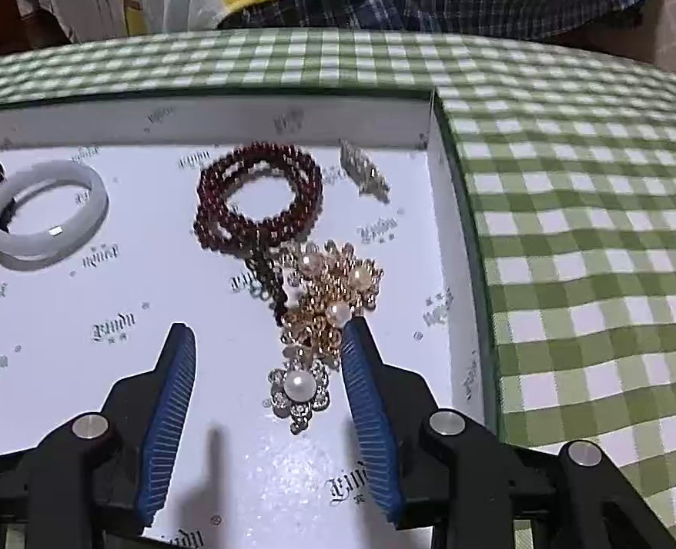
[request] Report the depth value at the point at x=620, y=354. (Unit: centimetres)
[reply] About 16.7 centimetres
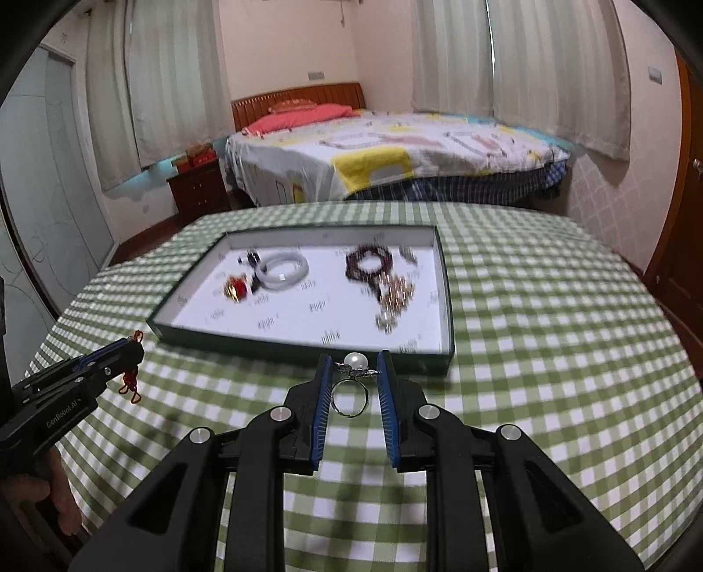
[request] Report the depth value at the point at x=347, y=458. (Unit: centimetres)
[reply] About 16.6 centimetres
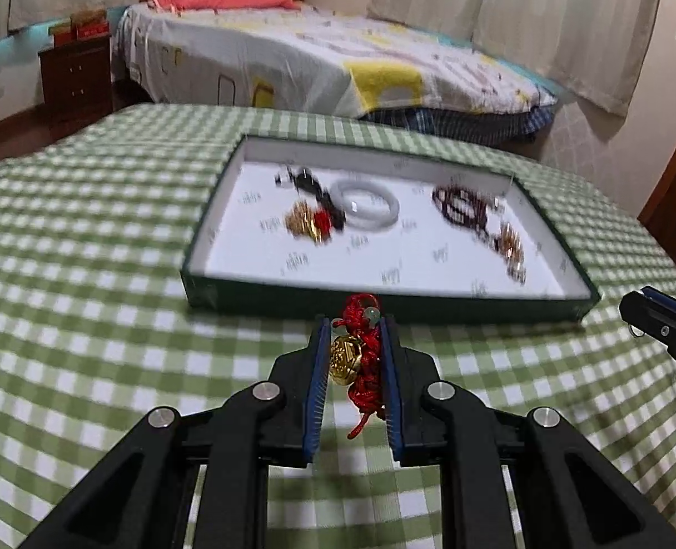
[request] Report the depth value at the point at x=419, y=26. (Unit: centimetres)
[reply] About 157.9 centimetres
